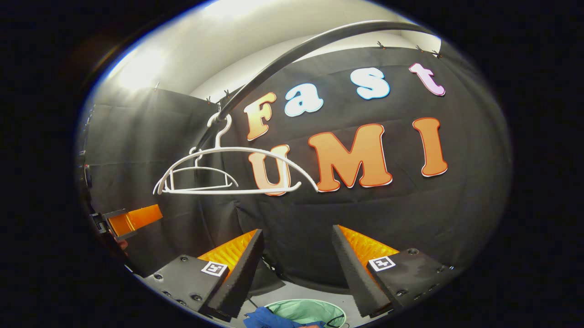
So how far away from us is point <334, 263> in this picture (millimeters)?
654mm
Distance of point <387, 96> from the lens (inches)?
21in
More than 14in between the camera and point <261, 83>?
Nope
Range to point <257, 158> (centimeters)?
84cm
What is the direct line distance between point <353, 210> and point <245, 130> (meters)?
0.85m
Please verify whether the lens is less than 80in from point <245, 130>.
Yep
